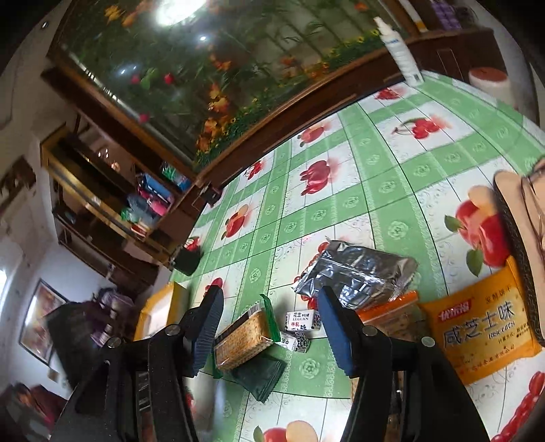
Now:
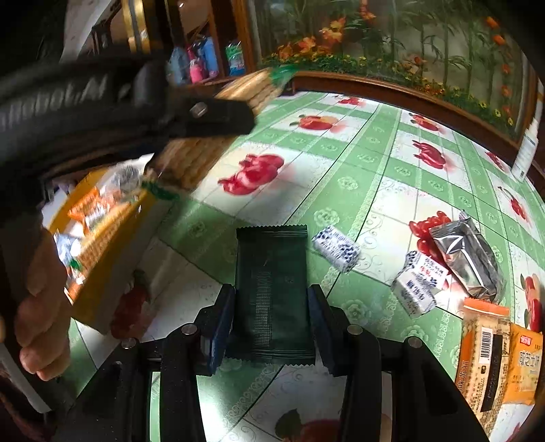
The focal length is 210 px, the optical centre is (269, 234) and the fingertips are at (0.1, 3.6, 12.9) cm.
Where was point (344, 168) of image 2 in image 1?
[252, 262]
